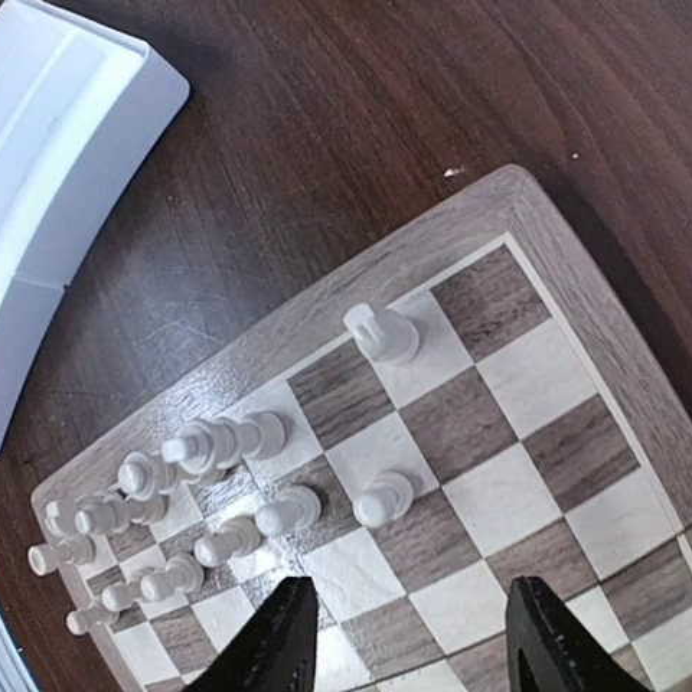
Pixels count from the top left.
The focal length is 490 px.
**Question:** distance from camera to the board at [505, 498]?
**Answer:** 6.1 in

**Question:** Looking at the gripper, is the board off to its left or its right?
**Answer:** right

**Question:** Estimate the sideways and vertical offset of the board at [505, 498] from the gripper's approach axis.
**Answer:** right 1.2 in, down 0.9 in

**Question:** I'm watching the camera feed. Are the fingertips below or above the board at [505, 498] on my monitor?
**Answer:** below

